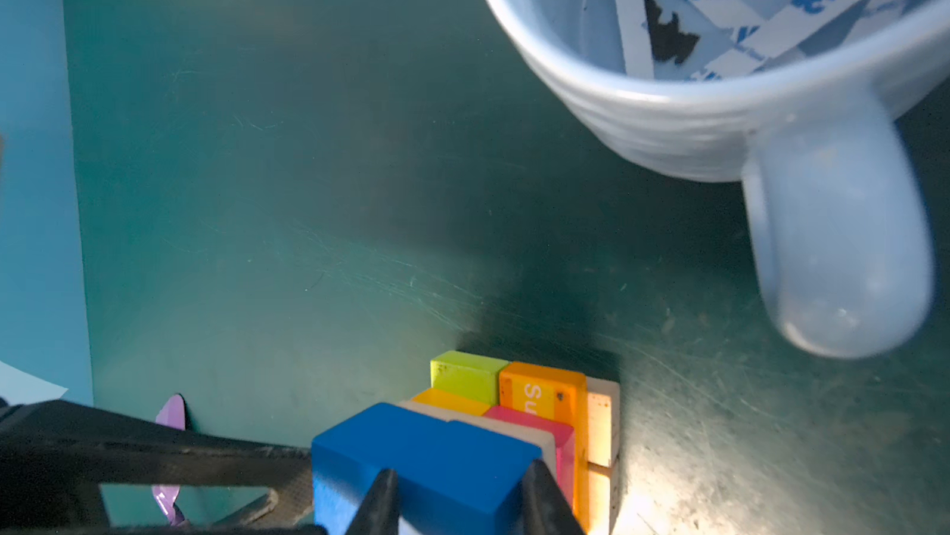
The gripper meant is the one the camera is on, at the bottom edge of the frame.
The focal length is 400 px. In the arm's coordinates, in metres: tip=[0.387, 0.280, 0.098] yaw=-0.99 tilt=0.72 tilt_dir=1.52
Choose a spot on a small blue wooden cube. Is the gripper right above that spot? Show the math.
Small blue wooden cube: at (459, 464)
Spot straight below the gripper: (445, 487)
Error right in the picture ≈ 0.000 m
Error up in the picture ≈ 0.004 m
Picture right, in the arm's axes = (cos(yaw), sin(yaw)) = (cos(-0.99), sin(-0.99)) = (0.549, -0.836)
Picture up, in the arm's axes = (-sin(yaw), cos(yaw)) = (0.836, 0.549)
Move = error right × picture right + error up × picture up = 0.000 × (0.549, -0.836) + 0.004 × (0.836, 0.549) = (0.003, 0.002) m
New position = tip + move = (0.387, 0.280) + (0.003, 0.002) = (0.390, 0.282) m
Distance to move = √(0.003² + 0.002²) = 0.004 m
Lined up (within 0.02 m)? 0.004 < 0.02, so yes
